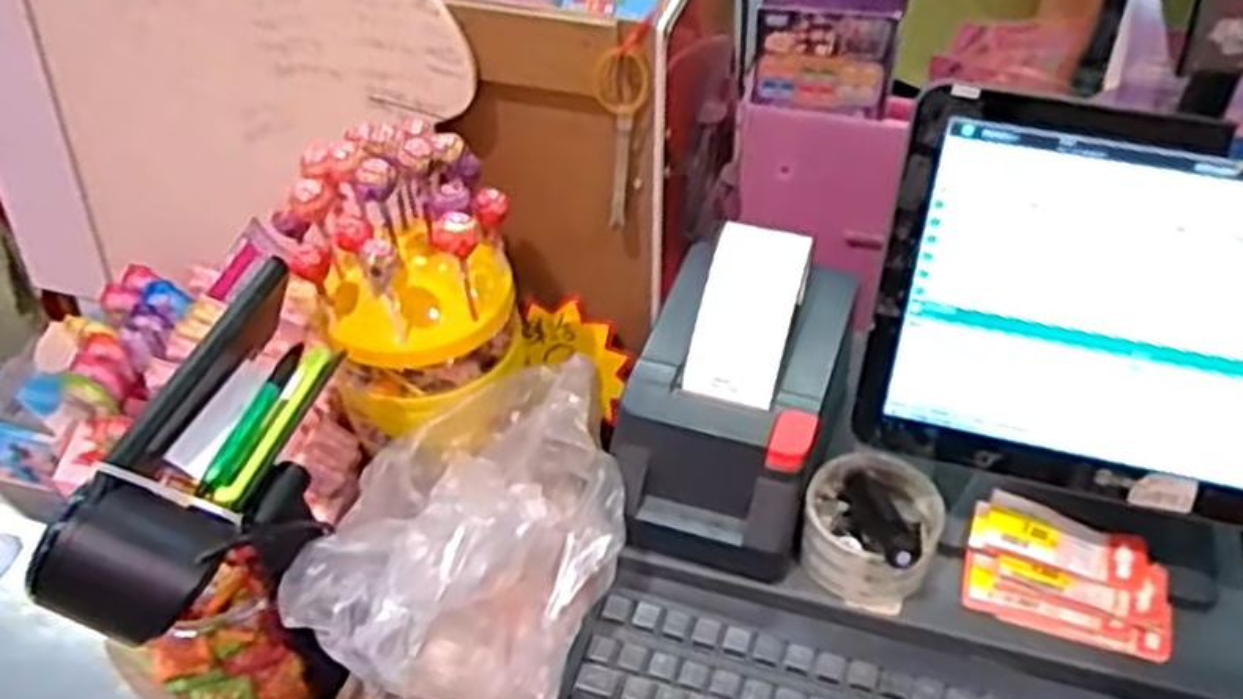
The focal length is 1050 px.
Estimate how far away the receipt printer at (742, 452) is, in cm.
66.9
